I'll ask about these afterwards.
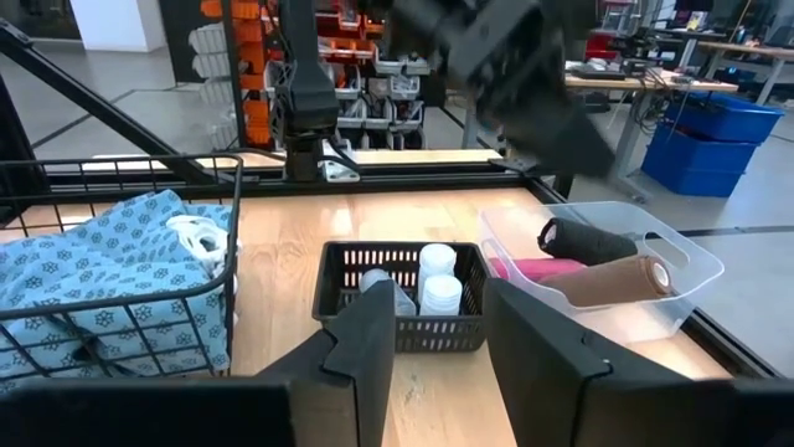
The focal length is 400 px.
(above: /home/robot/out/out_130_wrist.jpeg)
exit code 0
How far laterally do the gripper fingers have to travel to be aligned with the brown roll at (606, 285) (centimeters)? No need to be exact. From here, 17 cm right.
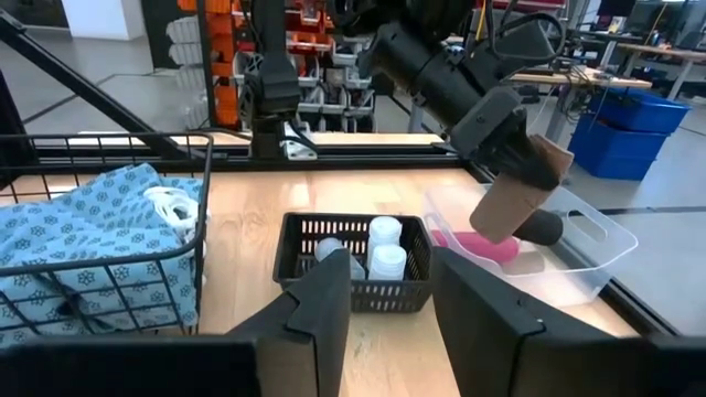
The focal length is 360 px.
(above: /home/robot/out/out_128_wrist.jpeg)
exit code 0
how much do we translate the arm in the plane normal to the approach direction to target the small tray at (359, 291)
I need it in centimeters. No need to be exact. Roughly 1 cm left and 13 cm down.
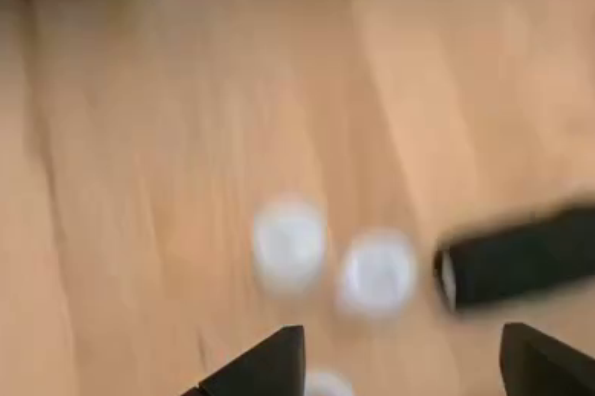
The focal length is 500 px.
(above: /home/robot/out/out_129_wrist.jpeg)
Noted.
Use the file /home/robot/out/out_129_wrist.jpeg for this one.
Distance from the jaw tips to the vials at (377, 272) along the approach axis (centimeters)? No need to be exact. Around 15 cm to go.
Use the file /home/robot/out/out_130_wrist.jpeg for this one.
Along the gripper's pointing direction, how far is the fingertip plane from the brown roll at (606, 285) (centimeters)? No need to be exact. About 21 cm along the axis.
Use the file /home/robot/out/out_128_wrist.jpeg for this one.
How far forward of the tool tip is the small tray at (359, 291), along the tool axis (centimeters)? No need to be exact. The small tray at (359, 291): 18 cm.
